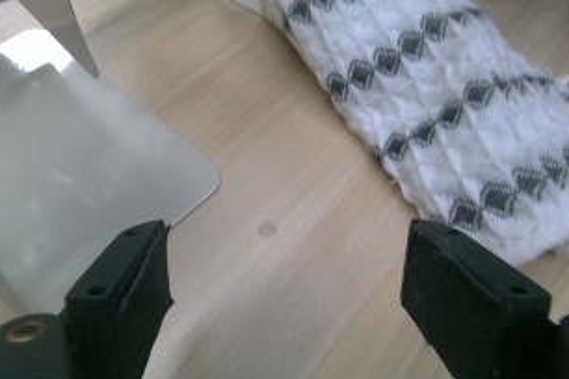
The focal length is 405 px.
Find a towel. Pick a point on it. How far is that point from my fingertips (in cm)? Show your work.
Where the fingertips would meet: at (281, 249), depth ≈ 11.4 cm
Towel: at (467, 119), depth ≈ 14.5 cm
Ahead = object depth − fingertip depth = 14.5 − 11.4 = 3.1 cm
Right of the fingertips ≈ 7.0 cm
Down from the fingertips ≈ -4.5 cm
Total distance = √(ahead² + right² + down²) = √(3.1² + 7.0² + (-4.5)²) = 8.9 cm
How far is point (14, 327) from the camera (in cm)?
6.5
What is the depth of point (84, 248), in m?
0.15
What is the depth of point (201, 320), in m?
0.14
